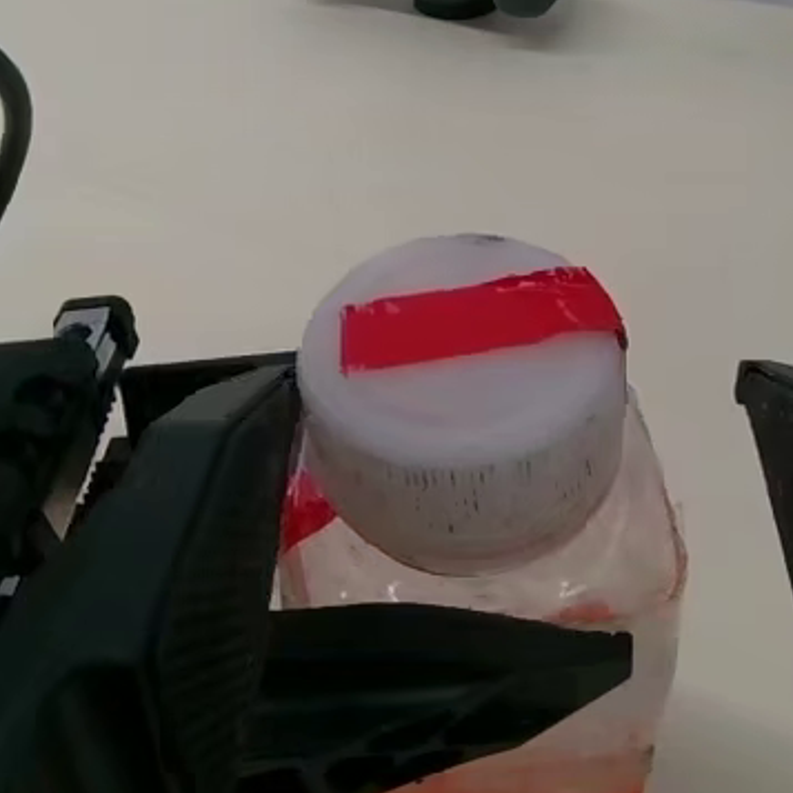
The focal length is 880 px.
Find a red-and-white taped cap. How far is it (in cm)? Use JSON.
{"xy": [460, 360], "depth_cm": 10.0}
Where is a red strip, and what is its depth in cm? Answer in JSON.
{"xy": [525, 309], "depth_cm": 10.4}
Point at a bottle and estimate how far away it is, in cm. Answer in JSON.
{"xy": [485, 478], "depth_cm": 9.2}
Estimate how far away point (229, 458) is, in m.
0.078
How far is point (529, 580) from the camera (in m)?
0.100
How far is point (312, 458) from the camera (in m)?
0.106
